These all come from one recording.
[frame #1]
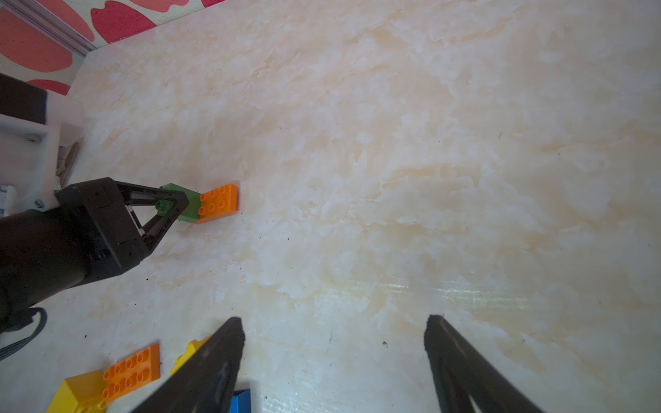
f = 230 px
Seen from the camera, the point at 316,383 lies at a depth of 19.3 centimeters.
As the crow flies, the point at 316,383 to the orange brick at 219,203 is 19.5 centimeters.
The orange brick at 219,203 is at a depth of 26.7 centimeters.
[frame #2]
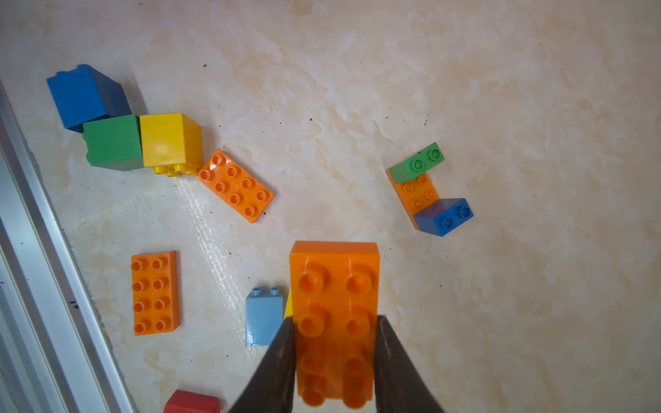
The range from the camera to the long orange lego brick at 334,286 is 8.1 centimeters.
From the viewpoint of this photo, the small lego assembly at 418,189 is 22.2 centimeters away.
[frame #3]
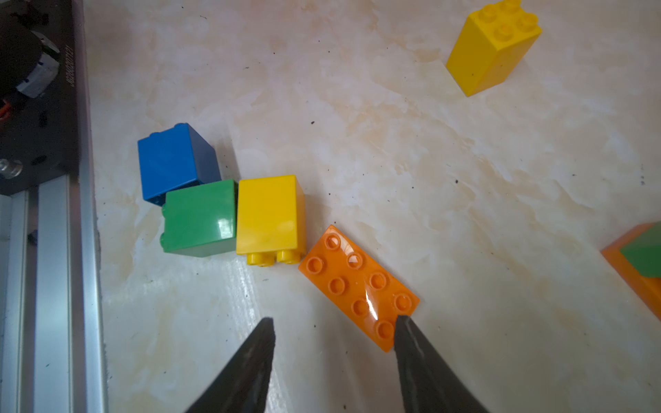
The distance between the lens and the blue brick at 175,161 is 13.6 centimeters.
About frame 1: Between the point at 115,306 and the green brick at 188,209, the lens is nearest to the green brick at 188,209.
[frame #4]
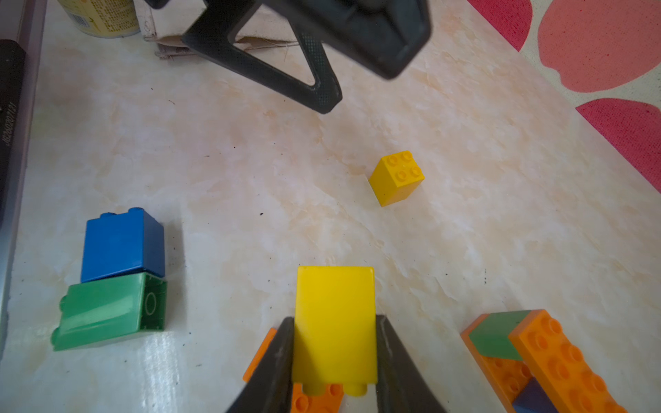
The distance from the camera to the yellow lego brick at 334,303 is 8.7 centimeters.
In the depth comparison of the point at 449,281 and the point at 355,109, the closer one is the point at 449,281.
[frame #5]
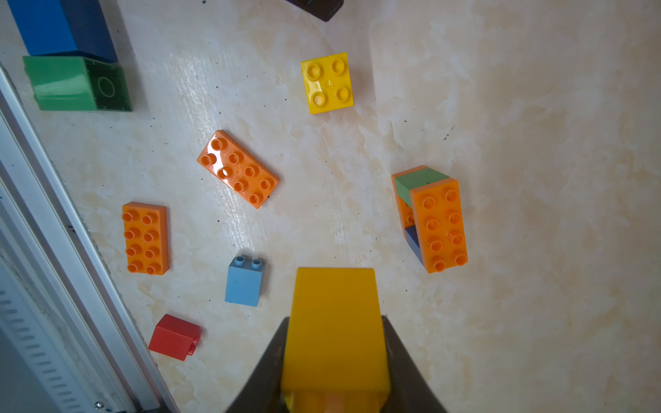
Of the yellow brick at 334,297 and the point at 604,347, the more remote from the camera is the point at 604,347.
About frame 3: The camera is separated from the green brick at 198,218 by 12.4 centimeters.
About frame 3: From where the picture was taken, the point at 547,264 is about 13.7 centimeters away.
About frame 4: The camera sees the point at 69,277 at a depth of 16.1 centimeters.
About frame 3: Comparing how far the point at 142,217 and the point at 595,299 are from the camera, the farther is the point at 142,217.
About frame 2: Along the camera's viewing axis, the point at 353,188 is 22.7 centimeters out.
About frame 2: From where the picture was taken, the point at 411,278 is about 23.0 centimeters away.
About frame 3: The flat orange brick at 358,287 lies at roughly 13.0 centimeters from the camera.
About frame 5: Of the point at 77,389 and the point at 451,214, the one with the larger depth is the point at 77,389.
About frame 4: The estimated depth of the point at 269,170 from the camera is 23.0 centimeters.
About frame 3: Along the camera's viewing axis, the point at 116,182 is 16.9 centimeters out.
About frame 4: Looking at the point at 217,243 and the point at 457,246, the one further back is the point at 457,246.
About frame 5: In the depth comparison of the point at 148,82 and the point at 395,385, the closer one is the point at 395,385.
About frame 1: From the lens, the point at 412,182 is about 21.7 centimeters away.
